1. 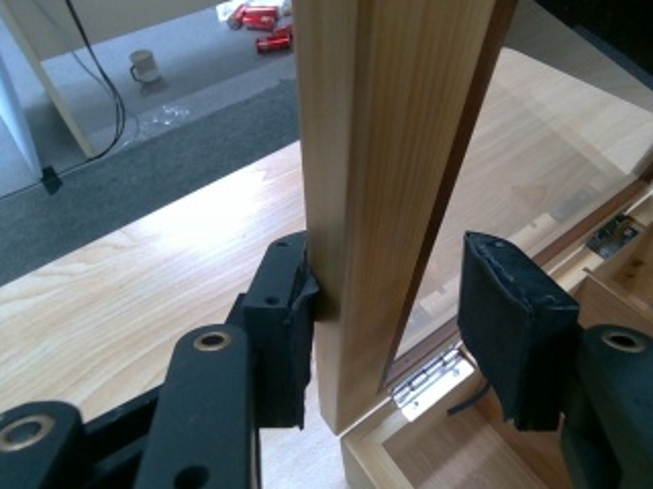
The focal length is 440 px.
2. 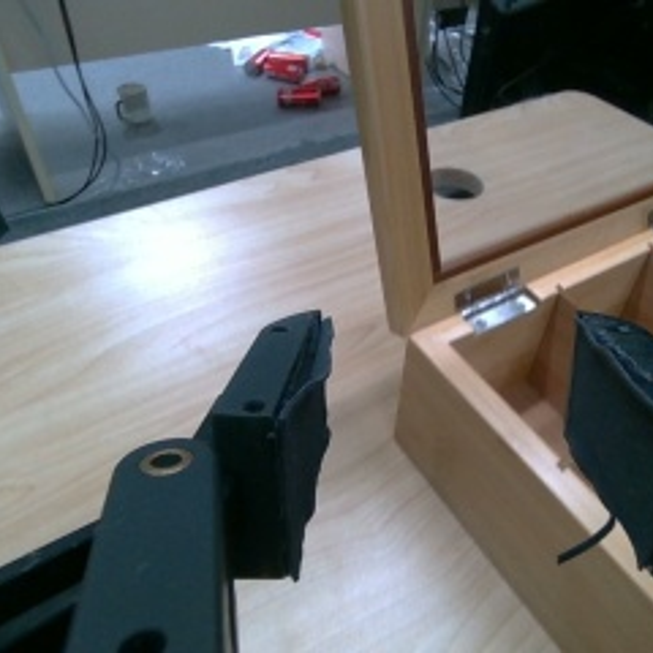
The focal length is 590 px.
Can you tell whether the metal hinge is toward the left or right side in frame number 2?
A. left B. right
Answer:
B
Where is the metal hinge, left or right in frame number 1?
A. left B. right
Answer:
B
